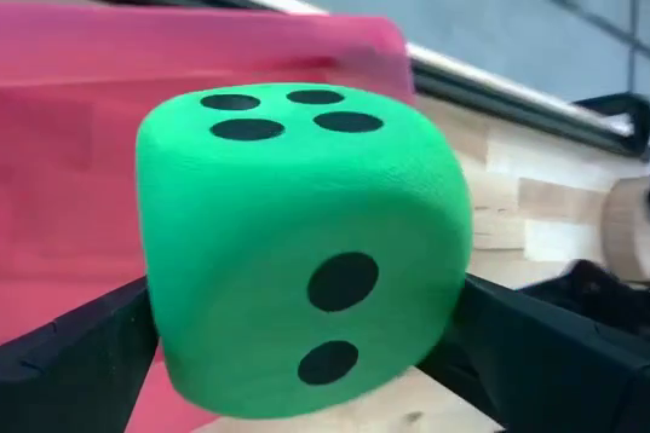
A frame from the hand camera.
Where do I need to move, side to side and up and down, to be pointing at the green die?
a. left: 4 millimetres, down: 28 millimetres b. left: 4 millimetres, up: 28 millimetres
b.
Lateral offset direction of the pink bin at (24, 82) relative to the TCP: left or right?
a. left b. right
a.
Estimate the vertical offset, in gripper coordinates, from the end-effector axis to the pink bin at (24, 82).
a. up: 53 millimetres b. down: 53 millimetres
a.
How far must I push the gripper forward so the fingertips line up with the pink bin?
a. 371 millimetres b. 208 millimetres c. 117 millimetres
c.
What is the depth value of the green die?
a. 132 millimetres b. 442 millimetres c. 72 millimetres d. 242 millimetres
c.
